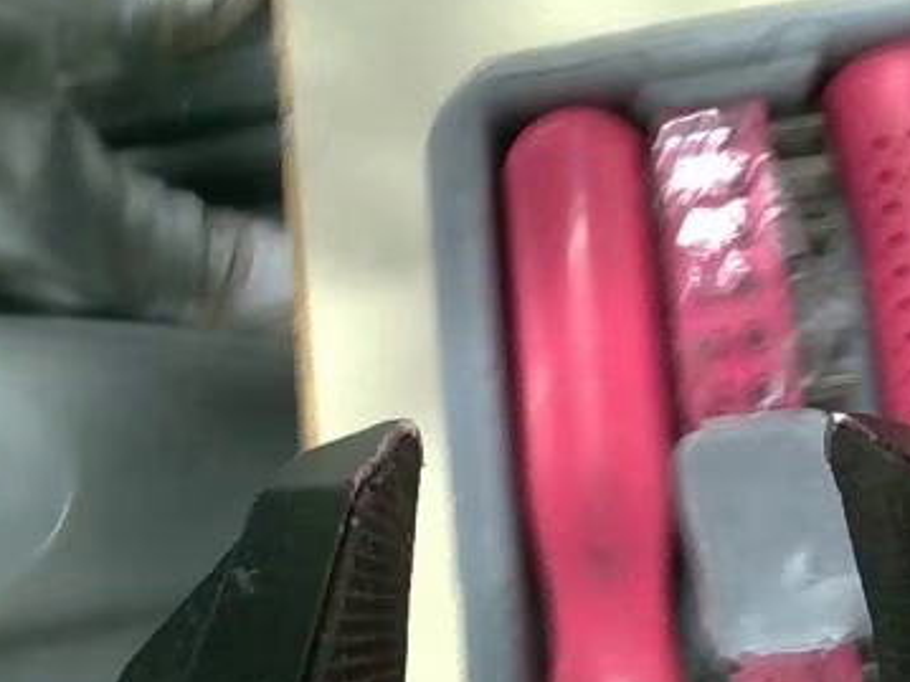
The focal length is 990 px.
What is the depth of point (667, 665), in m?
0.136
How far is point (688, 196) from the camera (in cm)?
14.8
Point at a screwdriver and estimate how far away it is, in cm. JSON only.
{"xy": [579, 224], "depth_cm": 14.9}
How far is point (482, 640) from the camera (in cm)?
13.9
